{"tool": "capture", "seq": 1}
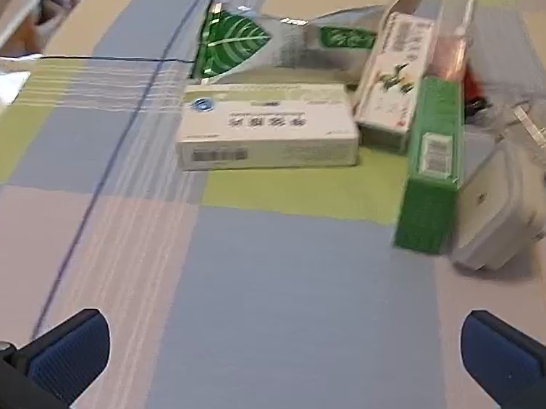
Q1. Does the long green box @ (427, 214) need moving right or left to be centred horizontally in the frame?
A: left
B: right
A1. A

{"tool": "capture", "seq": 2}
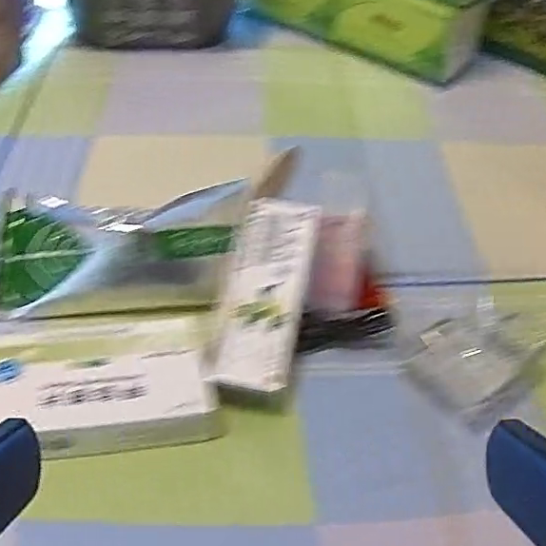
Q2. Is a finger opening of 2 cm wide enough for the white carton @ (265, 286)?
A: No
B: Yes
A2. A

